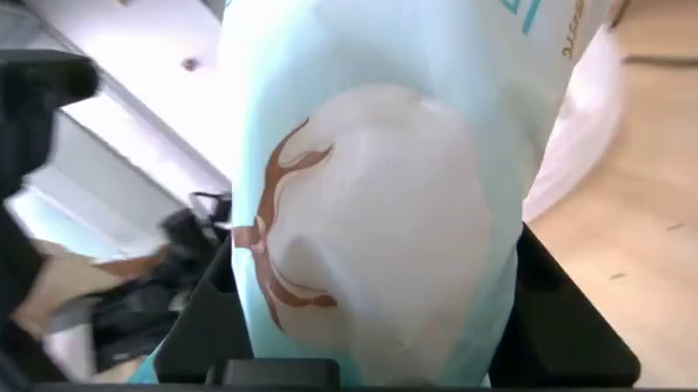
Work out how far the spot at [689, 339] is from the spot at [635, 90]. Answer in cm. 27 centimetres
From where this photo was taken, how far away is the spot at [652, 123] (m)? 0.36 metres
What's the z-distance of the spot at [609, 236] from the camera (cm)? 32 centimetres
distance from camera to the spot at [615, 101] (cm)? 35 centimetres
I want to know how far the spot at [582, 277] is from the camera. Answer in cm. 31 centimetres
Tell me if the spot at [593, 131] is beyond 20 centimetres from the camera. Yes
